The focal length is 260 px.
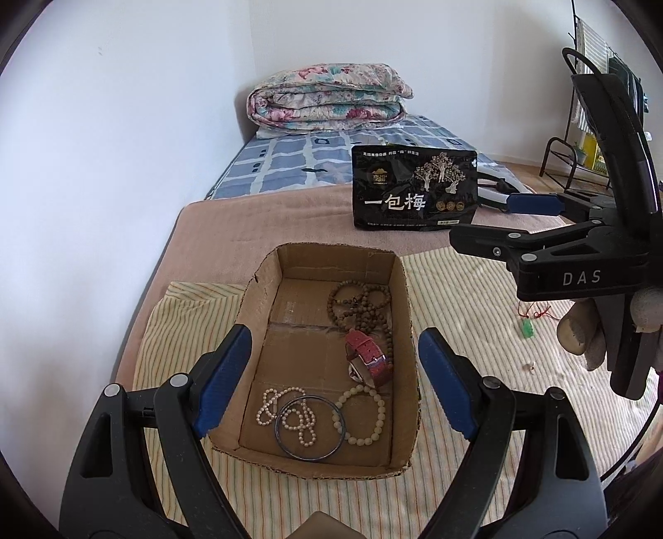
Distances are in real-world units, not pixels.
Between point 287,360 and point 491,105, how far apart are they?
2.050m

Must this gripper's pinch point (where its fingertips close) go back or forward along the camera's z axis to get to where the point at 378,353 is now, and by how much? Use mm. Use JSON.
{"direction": "forward", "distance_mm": 94}

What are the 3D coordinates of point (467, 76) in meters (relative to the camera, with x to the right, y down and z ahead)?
(0.923, -1.260, 1.220)

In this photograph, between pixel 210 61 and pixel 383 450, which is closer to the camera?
pixel 383 450

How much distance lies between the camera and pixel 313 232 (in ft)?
1.538

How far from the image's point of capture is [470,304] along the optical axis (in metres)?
0.324

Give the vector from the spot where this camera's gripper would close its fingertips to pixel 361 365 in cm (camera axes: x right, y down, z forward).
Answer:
(3.2, 7.8, 13.0)

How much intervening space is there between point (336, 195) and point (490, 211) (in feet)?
1.194

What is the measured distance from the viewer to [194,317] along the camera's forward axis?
32.4cm

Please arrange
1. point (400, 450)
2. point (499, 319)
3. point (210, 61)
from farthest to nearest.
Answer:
point (210, 61) > point (499, 319) > point (400, 450)

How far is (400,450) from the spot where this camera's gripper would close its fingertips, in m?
0.155

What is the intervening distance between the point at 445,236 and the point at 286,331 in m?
0.328

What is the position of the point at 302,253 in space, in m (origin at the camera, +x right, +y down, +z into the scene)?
(-0.041, -0.011, 0.344)

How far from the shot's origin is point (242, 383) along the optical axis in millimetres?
236

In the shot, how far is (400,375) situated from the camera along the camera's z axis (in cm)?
23.8

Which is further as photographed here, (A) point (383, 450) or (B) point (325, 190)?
(B) point (325, 190)

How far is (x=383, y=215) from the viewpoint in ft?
1.454

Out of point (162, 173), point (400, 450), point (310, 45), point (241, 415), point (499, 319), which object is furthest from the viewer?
point (310, 45)

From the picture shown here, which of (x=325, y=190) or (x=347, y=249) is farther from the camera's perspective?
(x=325, y=190)

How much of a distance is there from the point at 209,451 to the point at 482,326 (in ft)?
1.209

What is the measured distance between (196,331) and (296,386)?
161 millimetres

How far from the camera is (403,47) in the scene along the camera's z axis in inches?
44.04

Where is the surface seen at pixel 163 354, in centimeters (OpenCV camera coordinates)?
(-23.0, 12.7, 27.7)

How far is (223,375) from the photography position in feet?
0.274

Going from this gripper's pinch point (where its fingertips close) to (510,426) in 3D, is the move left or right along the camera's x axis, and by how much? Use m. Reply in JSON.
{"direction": "right", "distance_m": 0.053}

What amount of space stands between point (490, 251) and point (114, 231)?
0.483m

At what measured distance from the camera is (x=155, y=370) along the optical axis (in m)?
0.257
